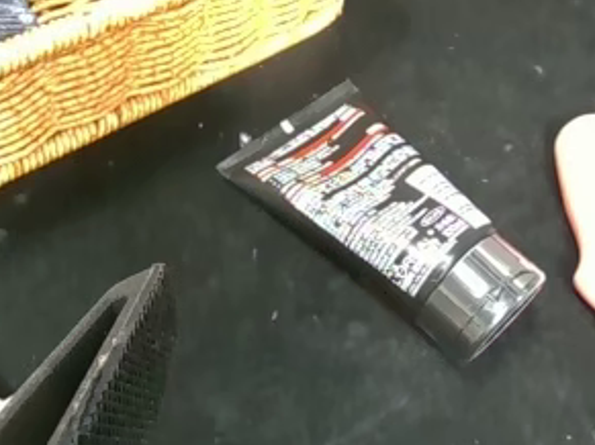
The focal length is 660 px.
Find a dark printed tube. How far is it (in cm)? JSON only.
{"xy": [334, 172], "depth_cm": 26.3}
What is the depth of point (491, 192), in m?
0.30
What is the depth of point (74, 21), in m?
0.20
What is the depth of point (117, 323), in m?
0.10
